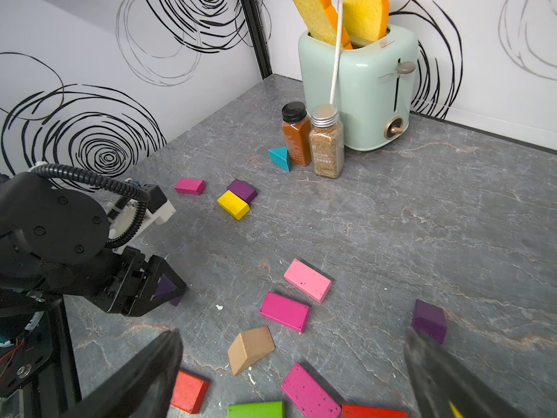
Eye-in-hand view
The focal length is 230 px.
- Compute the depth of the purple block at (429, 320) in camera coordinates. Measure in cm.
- The camera is 23.8 cm from the purple block at (429, 320).
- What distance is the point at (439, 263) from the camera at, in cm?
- About 29.6 cm.
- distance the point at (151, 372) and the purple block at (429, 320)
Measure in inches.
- Around 10.4 in, point to point.
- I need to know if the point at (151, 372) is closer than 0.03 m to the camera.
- no
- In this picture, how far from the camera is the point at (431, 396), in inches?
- It's roughly 3.1 in from the lens.
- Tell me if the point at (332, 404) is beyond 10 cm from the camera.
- yes
